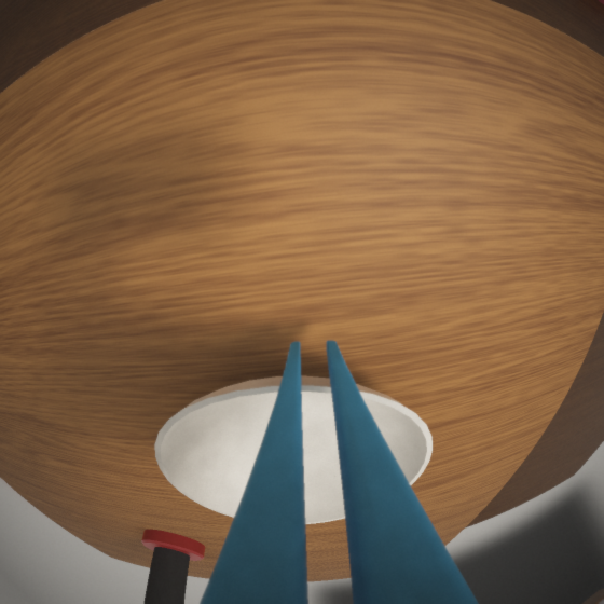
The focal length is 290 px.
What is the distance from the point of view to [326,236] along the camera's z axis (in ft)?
0.357

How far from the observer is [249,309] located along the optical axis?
0.400 ft

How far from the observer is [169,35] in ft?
0.223

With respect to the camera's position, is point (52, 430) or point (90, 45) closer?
point (90, 45)

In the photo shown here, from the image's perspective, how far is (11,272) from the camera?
0.105 meters

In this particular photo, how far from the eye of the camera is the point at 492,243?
11.1 cm

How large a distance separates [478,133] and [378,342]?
0.338 ft

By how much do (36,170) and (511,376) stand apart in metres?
0.288

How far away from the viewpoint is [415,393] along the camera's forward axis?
0.151 m

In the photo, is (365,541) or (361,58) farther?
(361,58)

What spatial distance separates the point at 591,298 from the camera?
129mm

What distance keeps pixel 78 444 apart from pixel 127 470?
1.91 inches

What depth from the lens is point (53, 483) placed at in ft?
0.755

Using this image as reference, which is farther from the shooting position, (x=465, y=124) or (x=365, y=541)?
(x=465, y=124)

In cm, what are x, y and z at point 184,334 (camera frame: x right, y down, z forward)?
(-5.4, 1.5, 12.7)

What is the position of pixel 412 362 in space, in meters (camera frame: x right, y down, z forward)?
(0.056, 0.031, 0.140)

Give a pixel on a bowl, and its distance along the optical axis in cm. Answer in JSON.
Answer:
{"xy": [236, 430], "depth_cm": 15.4}

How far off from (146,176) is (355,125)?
3.12 inches
